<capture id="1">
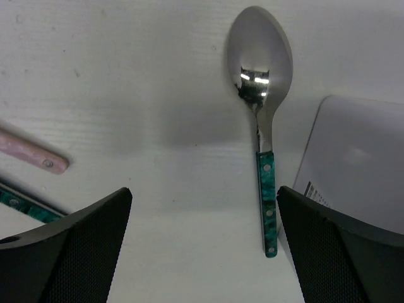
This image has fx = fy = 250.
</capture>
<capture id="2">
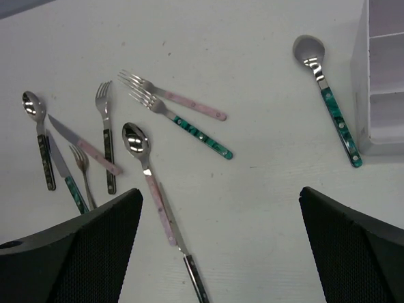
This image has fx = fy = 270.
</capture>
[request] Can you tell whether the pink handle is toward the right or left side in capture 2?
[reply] Left
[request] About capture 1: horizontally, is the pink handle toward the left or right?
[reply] Left
